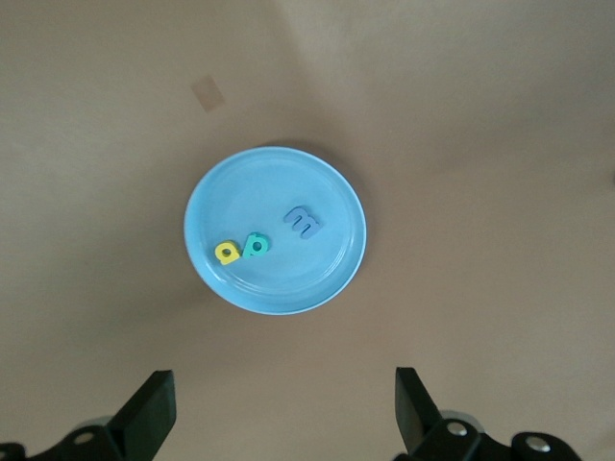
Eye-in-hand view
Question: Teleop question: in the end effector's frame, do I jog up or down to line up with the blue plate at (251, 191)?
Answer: up

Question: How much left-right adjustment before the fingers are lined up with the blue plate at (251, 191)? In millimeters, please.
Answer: left by 55 millimeters

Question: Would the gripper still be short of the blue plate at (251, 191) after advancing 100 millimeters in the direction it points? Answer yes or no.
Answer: yes

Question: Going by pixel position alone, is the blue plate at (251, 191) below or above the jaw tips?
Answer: above

